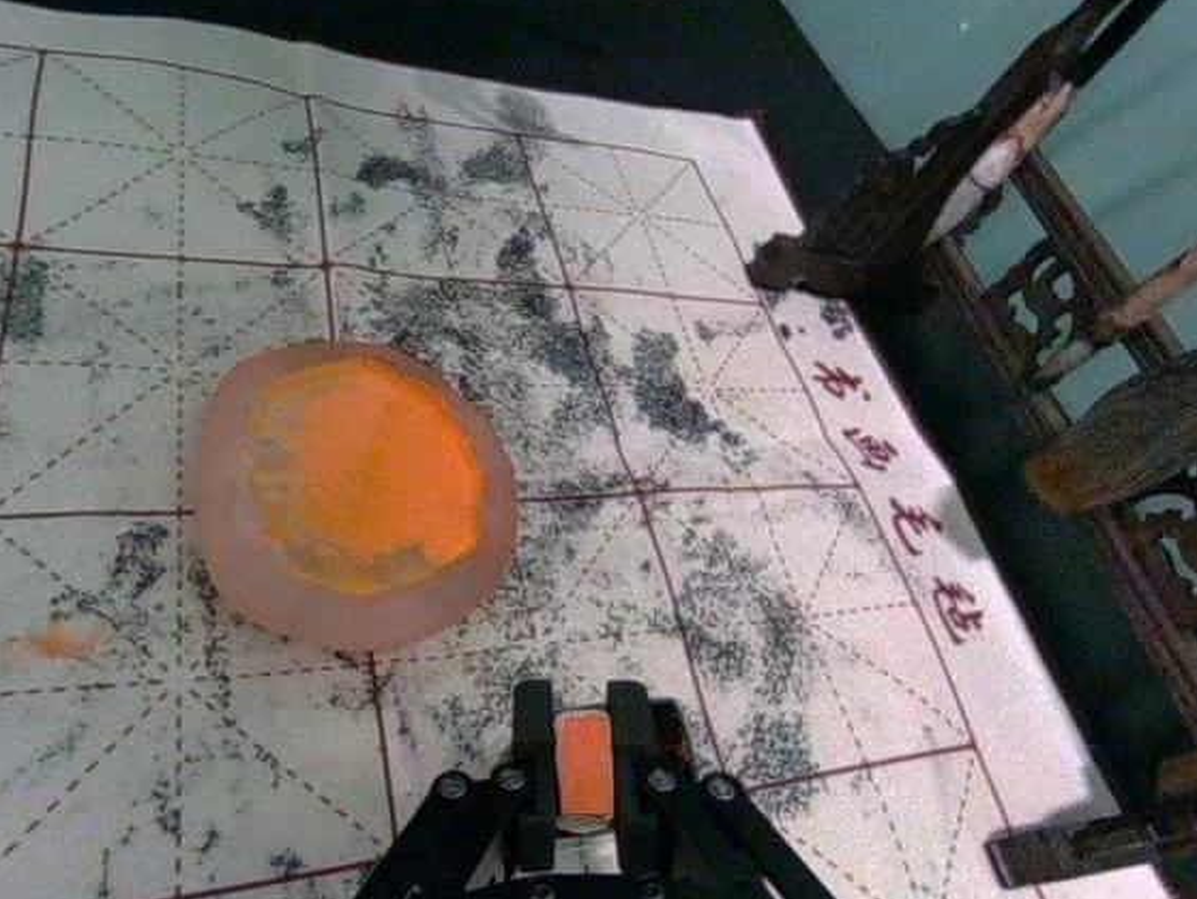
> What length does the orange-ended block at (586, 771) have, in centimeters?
1.8 centimeters.
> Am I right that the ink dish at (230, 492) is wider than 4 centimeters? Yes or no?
Yes.
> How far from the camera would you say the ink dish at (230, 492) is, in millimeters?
236 millimeters.
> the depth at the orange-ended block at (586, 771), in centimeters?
14.9 centimeters.
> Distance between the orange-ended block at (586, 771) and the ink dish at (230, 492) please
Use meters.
0.136 meters.
